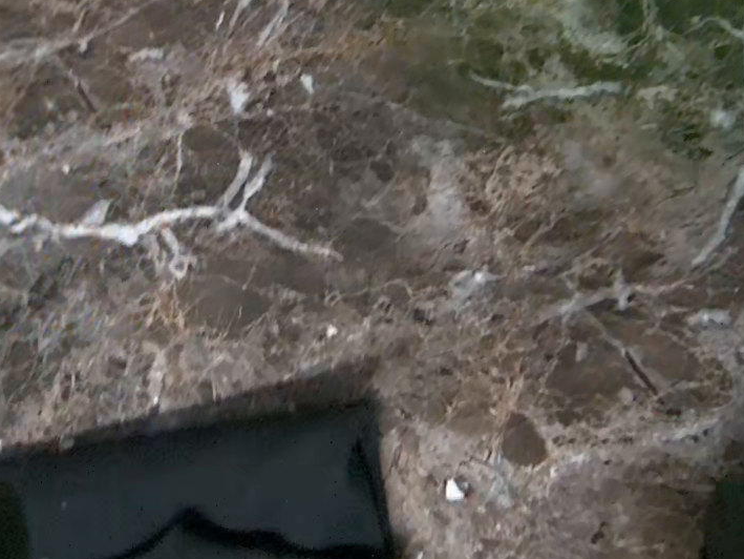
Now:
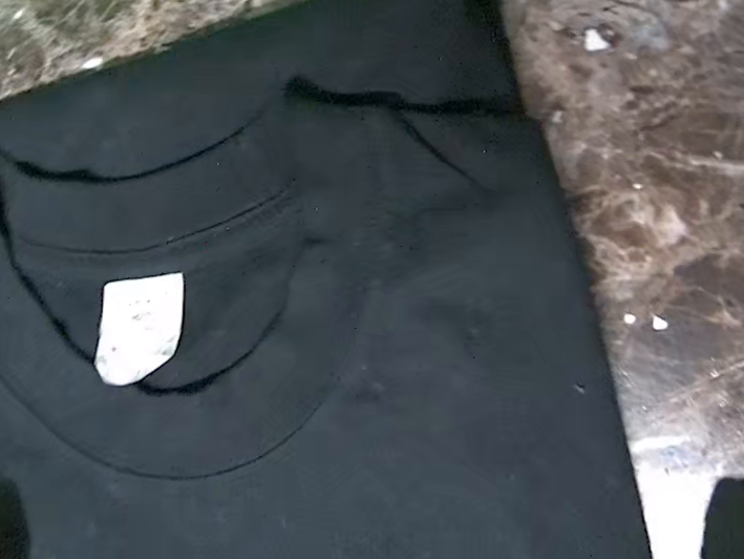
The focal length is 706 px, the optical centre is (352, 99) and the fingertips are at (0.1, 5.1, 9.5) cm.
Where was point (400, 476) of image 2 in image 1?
out of view
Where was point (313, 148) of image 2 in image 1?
out of view
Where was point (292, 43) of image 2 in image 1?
[194, 470]
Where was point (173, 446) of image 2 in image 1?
out of view
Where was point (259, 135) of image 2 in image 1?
out of view
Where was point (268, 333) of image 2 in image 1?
out of view
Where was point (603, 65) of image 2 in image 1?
[459, 515]
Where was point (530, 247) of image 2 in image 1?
out of view
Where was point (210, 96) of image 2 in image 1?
[109, 509]
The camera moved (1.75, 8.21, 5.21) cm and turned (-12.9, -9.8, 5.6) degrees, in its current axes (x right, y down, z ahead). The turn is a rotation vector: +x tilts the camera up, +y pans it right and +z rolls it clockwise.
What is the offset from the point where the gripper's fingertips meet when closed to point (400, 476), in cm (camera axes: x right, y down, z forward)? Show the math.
In image 1: out of view, so can't triangulate
Estimated depth: about 21.3 cm
Right of the camera: about 1.4 cm
Down from the camera: about 10.6 cm
From the fingertips = (right, down, depth) - fingertips = (1.4, 10.6, 21.3) - (0.1, 5.1, 9.5) = (1.3, 5.5, 11.8) cm
Is that point where the fingertips would close? no
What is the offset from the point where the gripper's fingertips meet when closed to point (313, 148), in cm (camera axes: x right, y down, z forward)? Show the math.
In image 1: out of view, so can't triangulate
Estimated depth: about 22.0 cm
Right of the camera = (x - centre x) * depth / focal length = (313 - 352) * 22.0 / 706 = -1.2 cm
Down from the camera = (y - centre y) * depth / focal length = (148 - 99) * 22.0 / 706 = 1.5 cm
From the fingertips = (right, down, depth) - fingertips = (-1.2, 1.5, 22.0) - (0.1, 5.1, 9.5) = (-1.3, -3.6, 12.5) cm
Is that point where the fingertips would close? no
